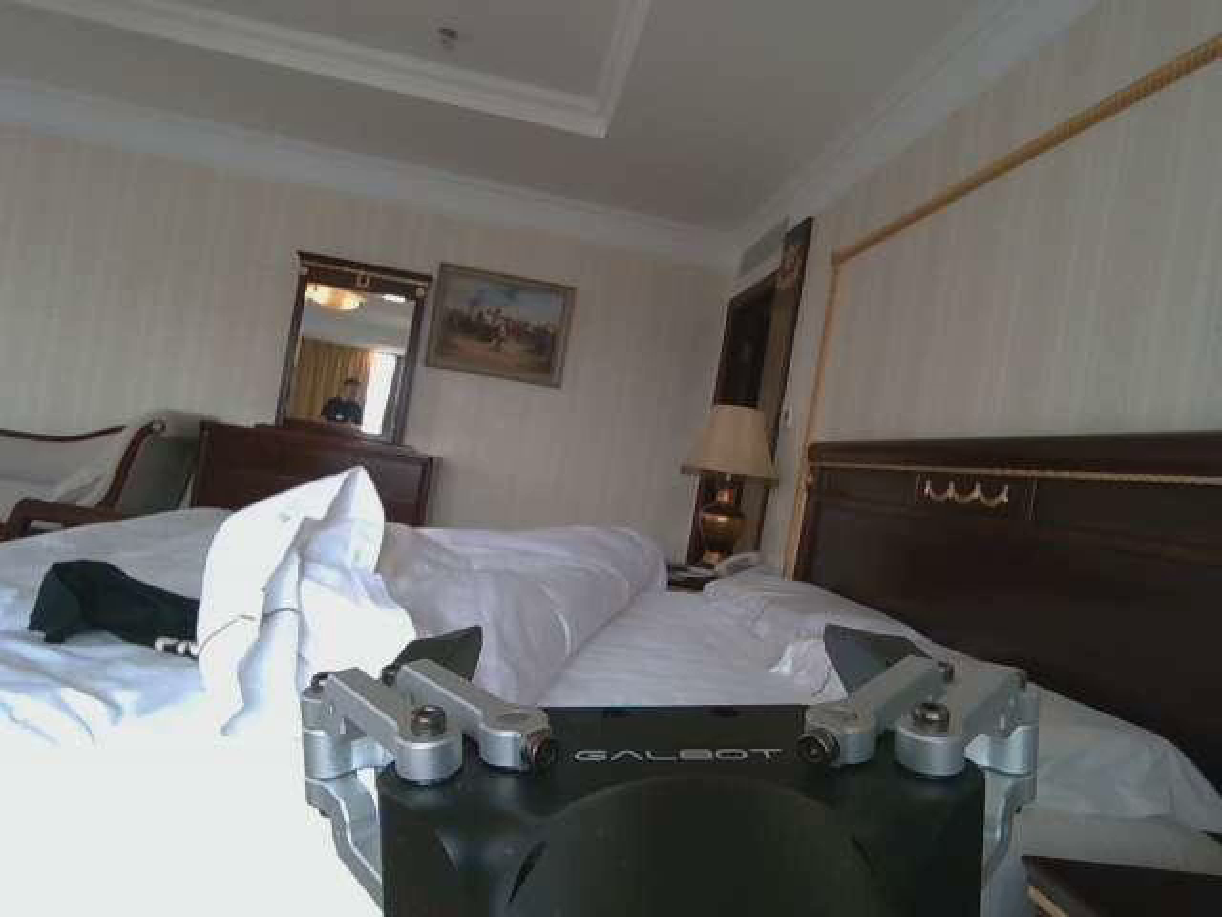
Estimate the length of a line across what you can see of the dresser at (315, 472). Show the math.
Real size: about 116.0 cm
Opposite edges: (198, 463), (430, 482)
Size in pixels = sqrt((430 - 198)^2 + (482 - 463)^2) = 233 px
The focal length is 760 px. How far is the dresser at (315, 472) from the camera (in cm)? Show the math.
Depth = focal length * real size / size in pixels = 760 * 116.0 / 233 = 378.4 cm
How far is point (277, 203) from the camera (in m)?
4.268
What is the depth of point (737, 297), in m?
4.500
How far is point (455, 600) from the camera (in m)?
1.206
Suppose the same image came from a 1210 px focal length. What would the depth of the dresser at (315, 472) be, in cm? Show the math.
Depth = focal length * real size / size in pixels = 1210 * 116.0 / 233 = 602.4 cm
